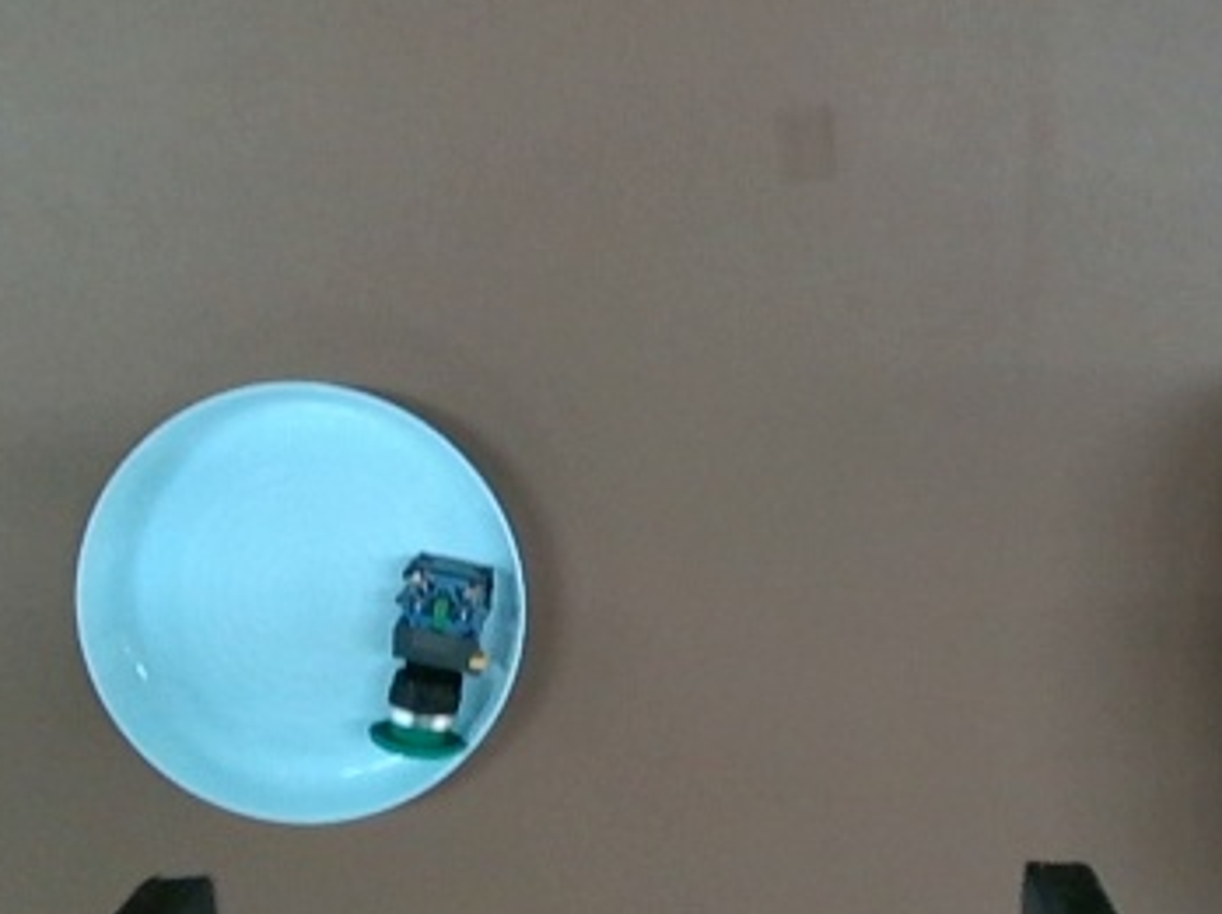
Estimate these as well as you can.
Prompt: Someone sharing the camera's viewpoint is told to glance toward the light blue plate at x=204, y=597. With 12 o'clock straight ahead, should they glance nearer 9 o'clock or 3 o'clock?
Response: 9 o'clock.

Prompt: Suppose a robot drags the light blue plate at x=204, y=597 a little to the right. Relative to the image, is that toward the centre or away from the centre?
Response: Toward the centre.

